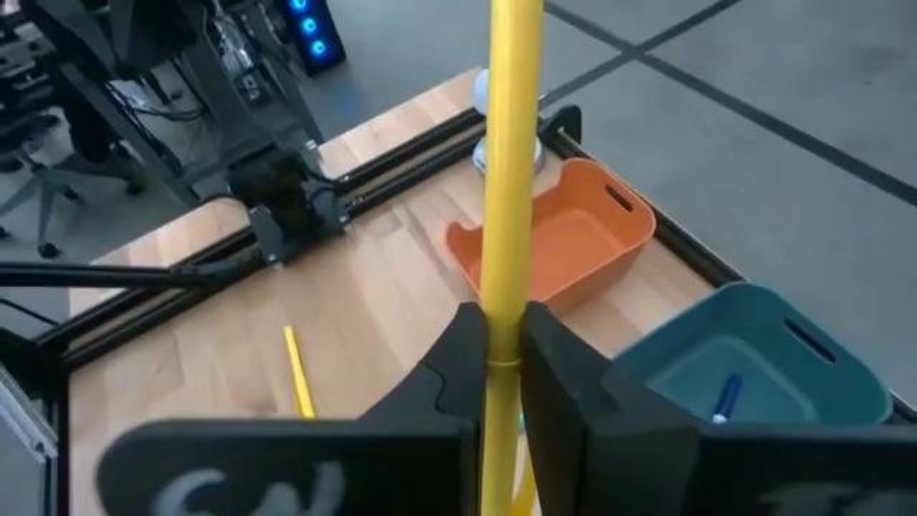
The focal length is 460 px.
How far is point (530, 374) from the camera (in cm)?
8.7
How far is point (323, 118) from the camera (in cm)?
222.5
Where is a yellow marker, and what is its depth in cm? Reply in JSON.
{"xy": [510, 158], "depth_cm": 9.1}
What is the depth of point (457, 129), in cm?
71.2
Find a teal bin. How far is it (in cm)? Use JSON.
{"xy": [758, 357], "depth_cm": 43.7}
